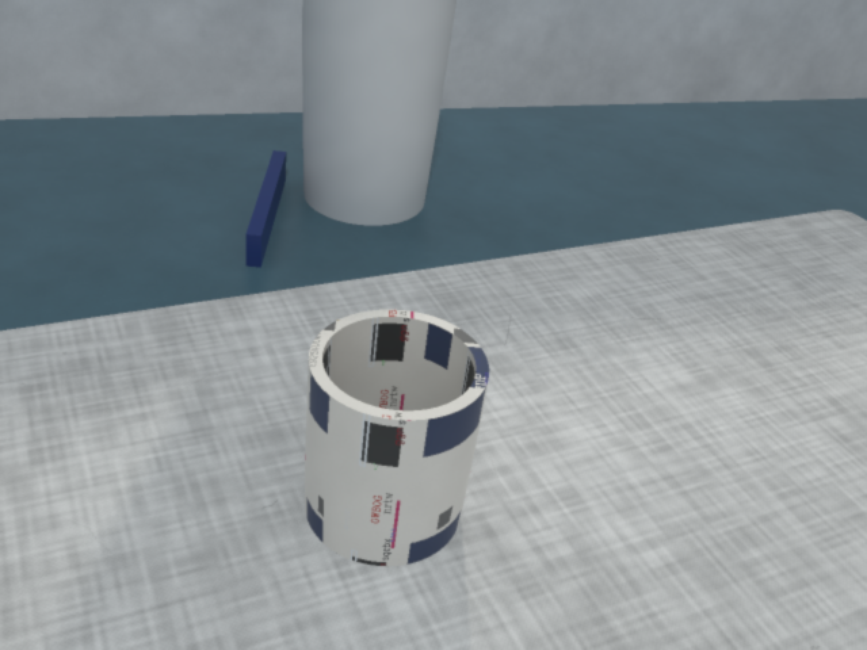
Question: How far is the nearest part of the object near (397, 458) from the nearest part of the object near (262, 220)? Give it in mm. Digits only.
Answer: 151

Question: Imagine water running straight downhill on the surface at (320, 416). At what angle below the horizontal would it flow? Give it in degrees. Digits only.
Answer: 90

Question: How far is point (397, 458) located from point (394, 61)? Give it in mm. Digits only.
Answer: 257

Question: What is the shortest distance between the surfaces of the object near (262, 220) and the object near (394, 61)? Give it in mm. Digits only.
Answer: 12

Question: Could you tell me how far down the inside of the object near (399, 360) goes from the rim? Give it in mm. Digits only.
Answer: 68

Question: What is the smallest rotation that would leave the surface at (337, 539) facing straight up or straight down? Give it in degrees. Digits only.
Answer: 88

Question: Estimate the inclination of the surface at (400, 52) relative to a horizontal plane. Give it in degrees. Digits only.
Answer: 88

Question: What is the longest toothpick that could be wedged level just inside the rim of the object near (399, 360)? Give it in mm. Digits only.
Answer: 53

